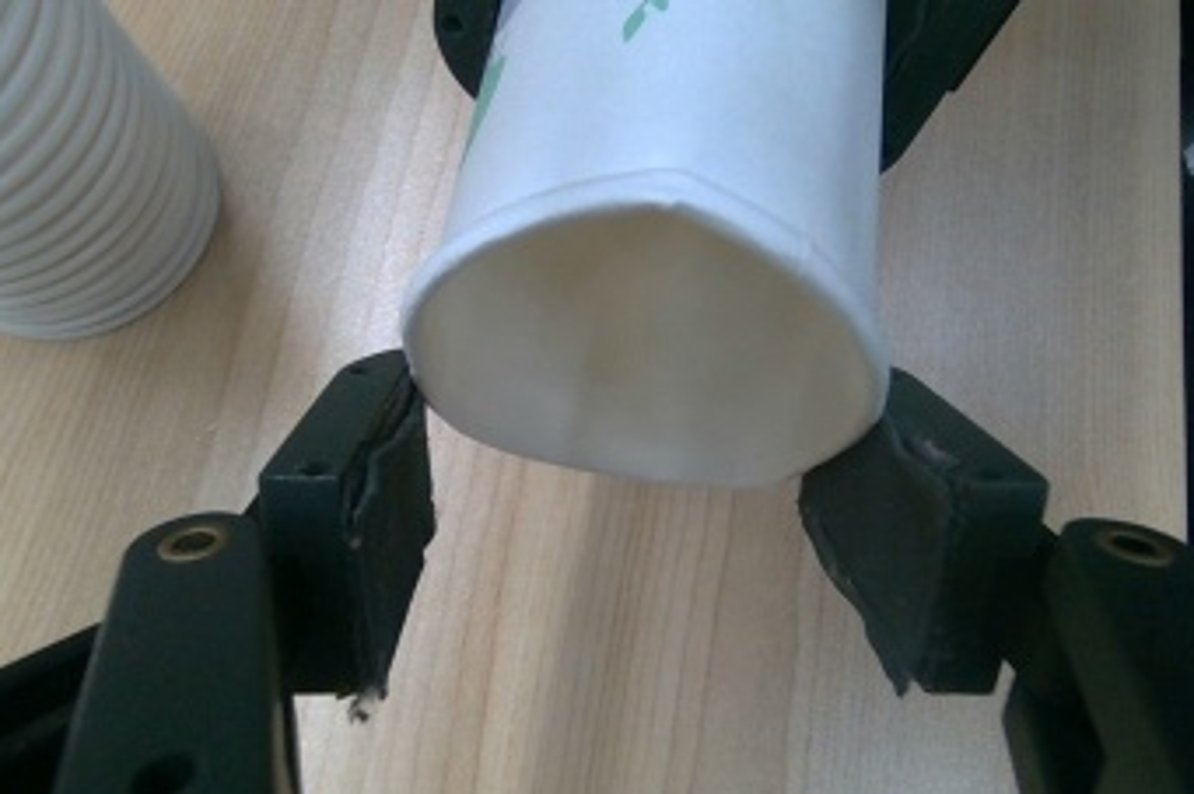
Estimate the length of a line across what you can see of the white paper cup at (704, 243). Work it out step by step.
Real size: about 4.3 cm
Endpoints: (442, 243), (873, 243)
Apparent size = 873 - 442 = 431 px
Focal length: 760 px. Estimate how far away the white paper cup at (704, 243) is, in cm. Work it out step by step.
Depth = focal length * real size / apparent size = 760 * 4.3 / 431 = 7.6 cm
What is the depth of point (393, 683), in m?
0.166
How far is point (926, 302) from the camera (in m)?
0.190
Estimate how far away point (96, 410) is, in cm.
17.9
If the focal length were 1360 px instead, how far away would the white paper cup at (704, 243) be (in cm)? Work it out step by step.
Depth = focal length * real size / apparent size = 1360 * 4.3 / 431 = 13.6 cm
